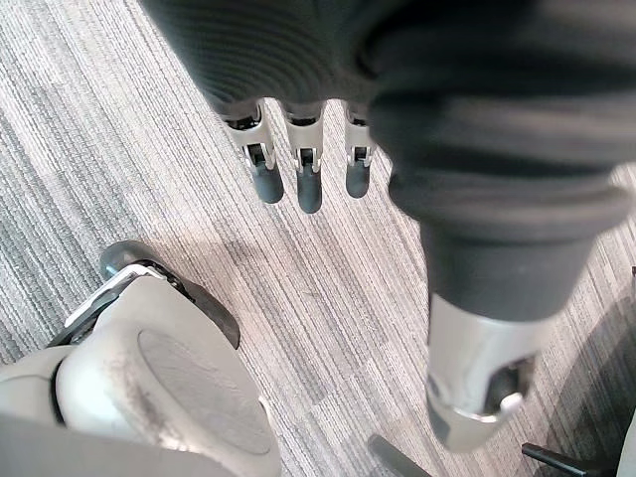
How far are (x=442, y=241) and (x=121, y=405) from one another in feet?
0.311

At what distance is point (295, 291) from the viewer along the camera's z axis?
0.422 metres

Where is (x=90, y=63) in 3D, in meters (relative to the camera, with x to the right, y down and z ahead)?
(-0.287, -0.224, 0.363)

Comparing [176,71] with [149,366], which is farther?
[176,71]

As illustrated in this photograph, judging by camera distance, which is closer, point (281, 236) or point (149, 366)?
point (149, 366)

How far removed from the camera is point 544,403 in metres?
0.585

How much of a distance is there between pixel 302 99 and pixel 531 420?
730 mm

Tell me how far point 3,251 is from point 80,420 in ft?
1.235

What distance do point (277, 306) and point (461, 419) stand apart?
35.8cm

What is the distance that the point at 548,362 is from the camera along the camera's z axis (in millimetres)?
602

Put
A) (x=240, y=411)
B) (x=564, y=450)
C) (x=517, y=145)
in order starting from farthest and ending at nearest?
1. (x=564, y=450)
2. (x=240, y=411)
3. (x=517, y=145)

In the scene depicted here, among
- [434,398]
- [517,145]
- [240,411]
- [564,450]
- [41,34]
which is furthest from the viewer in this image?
[564,450]

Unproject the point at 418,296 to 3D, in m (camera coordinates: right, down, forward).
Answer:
(0.154, 0.084, 0.498)

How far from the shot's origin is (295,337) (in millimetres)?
418

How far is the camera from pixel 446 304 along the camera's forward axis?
6.3 centimetres

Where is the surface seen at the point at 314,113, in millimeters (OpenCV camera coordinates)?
(-4, -42, 95)

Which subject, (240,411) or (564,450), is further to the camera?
(564,450)

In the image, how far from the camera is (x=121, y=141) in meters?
0.369

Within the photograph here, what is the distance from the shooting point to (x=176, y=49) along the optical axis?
0.066 meters

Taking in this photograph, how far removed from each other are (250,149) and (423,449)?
54.1 cm

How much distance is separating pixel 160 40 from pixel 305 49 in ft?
1.498

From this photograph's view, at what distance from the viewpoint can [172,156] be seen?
385 millimetres

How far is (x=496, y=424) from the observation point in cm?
7.0
